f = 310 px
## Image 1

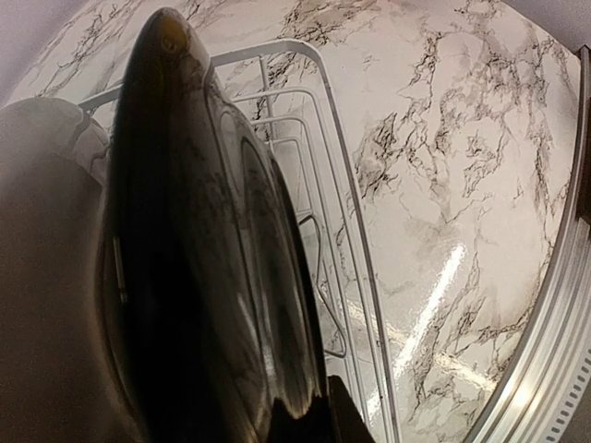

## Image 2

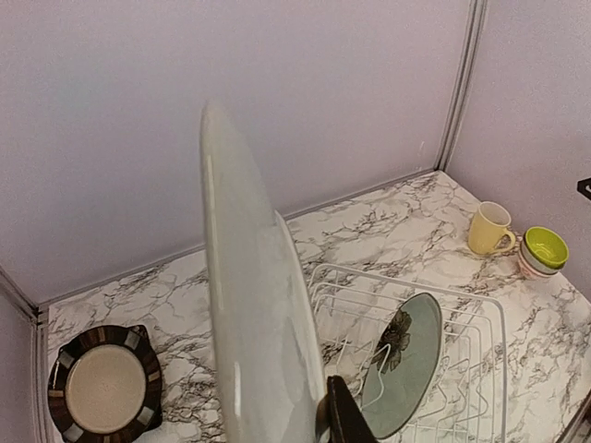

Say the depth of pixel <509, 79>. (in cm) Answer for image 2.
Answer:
60.3
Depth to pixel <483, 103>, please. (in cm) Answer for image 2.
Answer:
70.3
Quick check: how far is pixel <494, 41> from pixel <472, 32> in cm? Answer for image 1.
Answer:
3.2
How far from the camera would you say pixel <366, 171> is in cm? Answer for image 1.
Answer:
25.8
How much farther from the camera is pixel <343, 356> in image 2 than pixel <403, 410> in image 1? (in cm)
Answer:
25.2
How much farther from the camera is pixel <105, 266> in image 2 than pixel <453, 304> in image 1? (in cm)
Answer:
33.2
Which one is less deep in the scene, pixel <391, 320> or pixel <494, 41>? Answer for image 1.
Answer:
pixel <391, 320>
